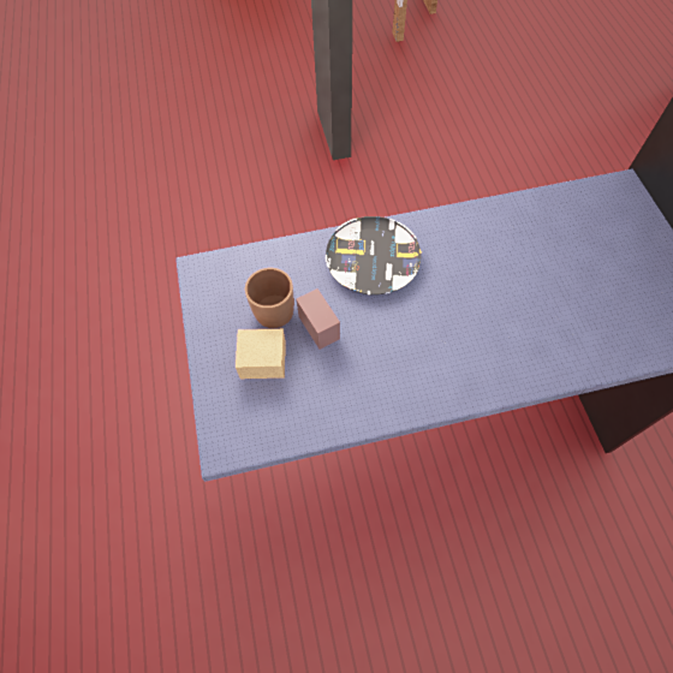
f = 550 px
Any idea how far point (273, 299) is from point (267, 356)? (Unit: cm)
16.4cm
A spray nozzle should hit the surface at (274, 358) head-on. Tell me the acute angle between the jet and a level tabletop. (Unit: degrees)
90 deg
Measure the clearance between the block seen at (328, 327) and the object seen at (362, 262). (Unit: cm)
6.3cm
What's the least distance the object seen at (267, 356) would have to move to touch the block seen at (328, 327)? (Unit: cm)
5.1cm
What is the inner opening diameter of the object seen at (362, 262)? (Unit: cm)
20.3cm
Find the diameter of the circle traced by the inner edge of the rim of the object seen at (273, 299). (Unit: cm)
8.5cm
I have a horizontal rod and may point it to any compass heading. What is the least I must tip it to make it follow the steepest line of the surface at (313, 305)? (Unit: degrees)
0 deg
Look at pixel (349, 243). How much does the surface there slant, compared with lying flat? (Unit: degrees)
1 deg
